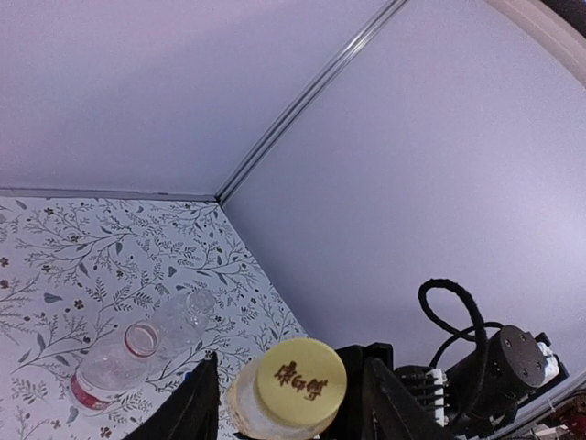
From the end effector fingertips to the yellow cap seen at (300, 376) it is 0.4 cm.
